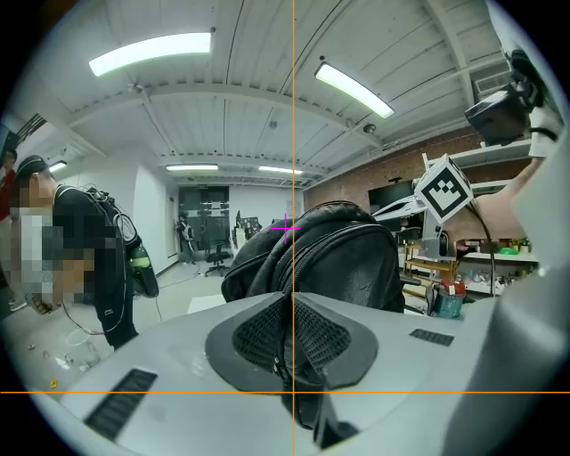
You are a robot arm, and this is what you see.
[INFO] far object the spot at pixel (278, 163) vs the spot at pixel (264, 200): The spot at pixel (264, 200)
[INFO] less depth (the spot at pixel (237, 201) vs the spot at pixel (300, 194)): The spot at pixel (237, 201)
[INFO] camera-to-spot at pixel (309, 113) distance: 160cm
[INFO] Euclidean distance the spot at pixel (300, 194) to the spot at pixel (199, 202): 352cm
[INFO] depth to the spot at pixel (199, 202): 387cm
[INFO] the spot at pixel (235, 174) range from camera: 374cm
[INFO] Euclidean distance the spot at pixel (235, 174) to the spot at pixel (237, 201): 92cm
